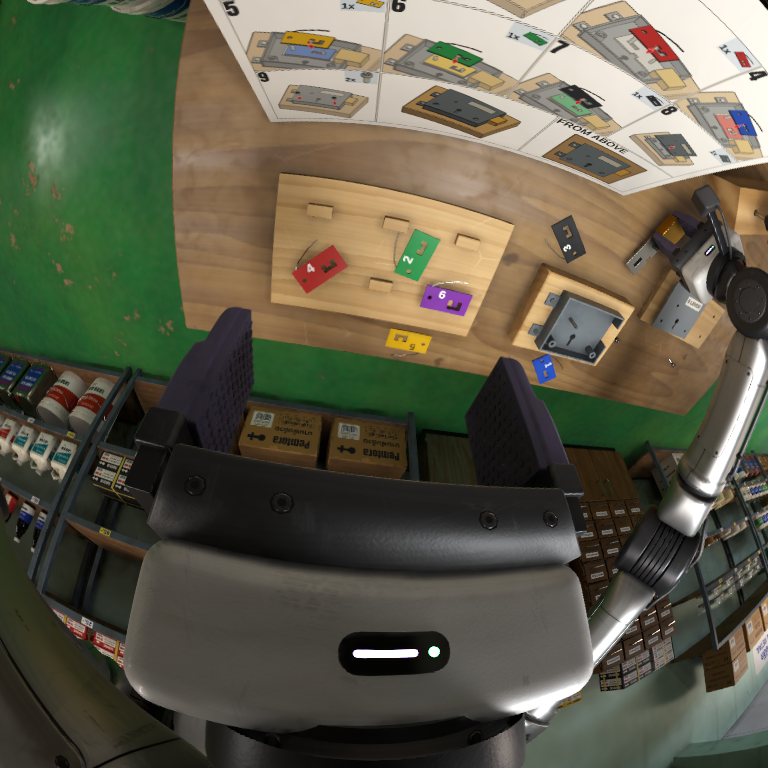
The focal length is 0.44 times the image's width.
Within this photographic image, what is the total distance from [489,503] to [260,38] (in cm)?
28.8

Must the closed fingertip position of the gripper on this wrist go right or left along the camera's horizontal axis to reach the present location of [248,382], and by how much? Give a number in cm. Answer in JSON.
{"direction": "left", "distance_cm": 4.9}

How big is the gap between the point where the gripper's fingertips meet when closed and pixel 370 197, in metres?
0.272

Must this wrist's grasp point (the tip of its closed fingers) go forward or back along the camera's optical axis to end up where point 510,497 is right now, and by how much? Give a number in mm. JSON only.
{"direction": "back", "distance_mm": 60}

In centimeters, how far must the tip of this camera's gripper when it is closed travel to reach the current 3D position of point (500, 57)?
22.8

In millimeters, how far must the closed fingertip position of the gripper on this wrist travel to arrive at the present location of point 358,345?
352

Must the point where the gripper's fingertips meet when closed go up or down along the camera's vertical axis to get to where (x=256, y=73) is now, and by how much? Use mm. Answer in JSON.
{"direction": "up", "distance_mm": 241}

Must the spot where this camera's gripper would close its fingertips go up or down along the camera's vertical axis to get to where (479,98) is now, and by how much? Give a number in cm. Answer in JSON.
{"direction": "up", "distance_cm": 22.8}

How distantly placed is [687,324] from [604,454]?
2.189m

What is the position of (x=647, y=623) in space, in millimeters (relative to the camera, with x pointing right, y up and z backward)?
(1593, -1448, -1192)

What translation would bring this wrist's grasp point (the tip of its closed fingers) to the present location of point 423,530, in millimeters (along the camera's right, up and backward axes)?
(13, -35, 70)

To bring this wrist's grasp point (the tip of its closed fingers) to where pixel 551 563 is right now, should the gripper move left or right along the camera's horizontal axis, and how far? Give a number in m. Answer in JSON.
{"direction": "right", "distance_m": 0.044}

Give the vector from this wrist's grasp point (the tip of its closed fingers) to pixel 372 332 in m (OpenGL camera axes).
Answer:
(-0.011, 0.066, -0.331)

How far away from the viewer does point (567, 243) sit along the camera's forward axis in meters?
0.355

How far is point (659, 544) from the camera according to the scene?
271 millimetres

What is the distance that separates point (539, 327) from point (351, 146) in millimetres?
324

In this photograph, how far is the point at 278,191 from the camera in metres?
0.311

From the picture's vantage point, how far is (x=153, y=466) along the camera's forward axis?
2.44 inches

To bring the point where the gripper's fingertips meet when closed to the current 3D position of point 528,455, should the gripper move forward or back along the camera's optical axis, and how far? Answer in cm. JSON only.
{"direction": "back", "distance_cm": 3.5}

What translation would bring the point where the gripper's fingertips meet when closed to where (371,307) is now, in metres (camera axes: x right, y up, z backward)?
(-0.011, 0.092, -0.291)
